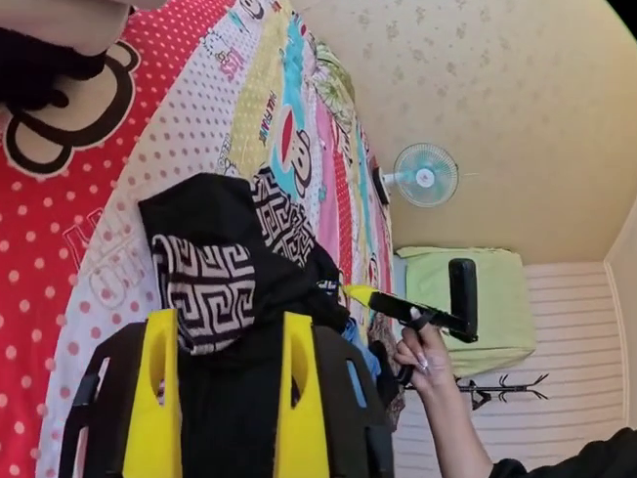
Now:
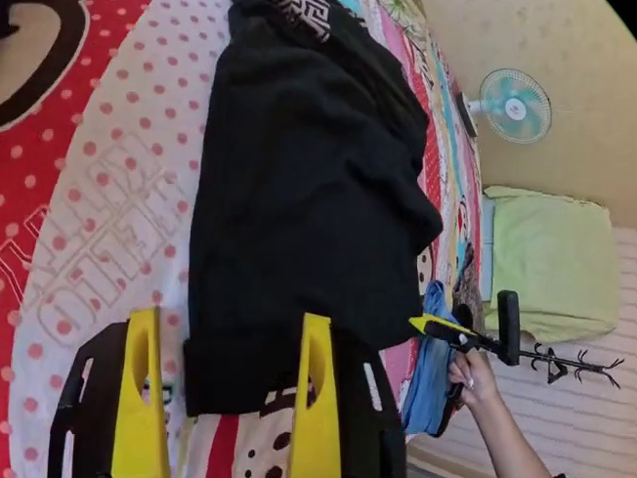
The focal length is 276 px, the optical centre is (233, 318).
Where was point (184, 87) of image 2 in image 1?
[186, 155]
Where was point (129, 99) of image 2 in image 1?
[156, 155]
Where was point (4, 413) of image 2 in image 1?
[51, 352]
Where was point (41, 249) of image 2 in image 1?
[96, 237]
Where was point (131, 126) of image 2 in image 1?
[156, 173]
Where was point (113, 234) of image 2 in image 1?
[141, 239]
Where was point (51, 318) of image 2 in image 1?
[97, 285]
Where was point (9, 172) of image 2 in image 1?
[80, 179]
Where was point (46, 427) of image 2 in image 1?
[81, 368]
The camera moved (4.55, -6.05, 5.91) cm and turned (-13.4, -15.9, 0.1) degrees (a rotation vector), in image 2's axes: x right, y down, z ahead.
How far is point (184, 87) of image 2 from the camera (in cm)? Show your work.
Match in image 1: (186, 155)
Lens distortion: too large to triangulate
Depth ~ 13.3 cm
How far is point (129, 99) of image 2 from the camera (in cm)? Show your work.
Match in image 1: (156, 155)
Lens distortion: too large to triangulate
Depth ~ 11.8 cm
